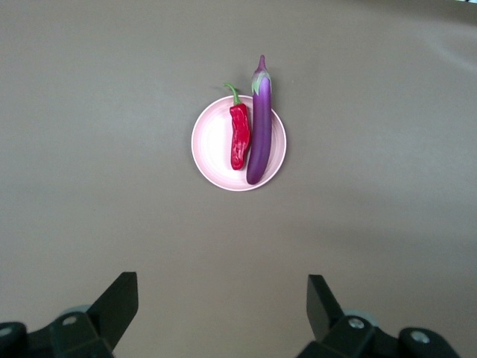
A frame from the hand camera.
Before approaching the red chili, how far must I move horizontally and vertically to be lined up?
1.0 centimeters right, 11.5 centimeters up.
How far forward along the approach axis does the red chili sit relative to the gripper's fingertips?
Approximately 43.3 centimeters.
